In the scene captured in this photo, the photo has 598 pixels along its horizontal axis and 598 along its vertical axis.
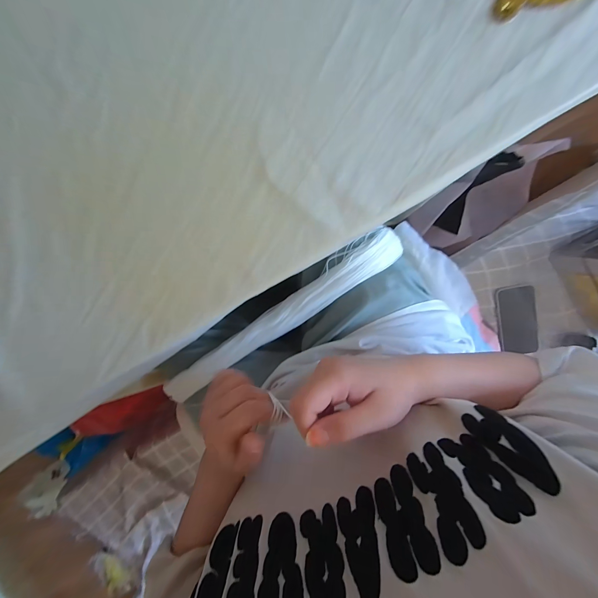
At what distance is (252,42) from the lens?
214mm

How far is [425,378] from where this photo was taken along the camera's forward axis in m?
0.25

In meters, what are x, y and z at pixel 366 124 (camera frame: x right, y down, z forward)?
(0.054, -0.139, 0.217)

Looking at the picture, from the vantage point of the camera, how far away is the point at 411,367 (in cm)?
23.9

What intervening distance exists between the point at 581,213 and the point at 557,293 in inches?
6.16

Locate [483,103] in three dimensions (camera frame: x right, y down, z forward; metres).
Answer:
(0.142, -0.151, 0.210)

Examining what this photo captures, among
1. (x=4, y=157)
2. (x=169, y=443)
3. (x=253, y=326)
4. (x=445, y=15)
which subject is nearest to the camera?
(x=445, y=15)

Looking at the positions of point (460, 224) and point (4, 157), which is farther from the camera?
point (460, 224)

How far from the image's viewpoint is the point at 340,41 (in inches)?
8.26

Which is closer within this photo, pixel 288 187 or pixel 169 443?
pixel 288 187

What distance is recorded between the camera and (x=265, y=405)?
0.24 metres

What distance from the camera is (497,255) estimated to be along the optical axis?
546mm

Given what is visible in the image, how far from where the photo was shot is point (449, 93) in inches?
8.25

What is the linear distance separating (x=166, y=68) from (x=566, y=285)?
739mm

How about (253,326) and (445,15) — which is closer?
(445,15)

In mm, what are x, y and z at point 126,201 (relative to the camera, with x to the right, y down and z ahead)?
(-146, -82, 231)

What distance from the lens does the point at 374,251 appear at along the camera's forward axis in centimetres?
42.9

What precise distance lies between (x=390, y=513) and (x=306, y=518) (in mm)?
77

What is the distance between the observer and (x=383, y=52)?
0.682 ft

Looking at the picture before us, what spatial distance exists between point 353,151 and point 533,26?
154 millimetres

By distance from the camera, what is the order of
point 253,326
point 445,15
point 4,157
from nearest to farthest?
point 445,15 → point 4,157 → point 253,326

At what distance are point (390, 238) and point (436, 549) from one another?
392mm

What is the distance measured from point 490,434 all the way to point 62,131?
41.5cm
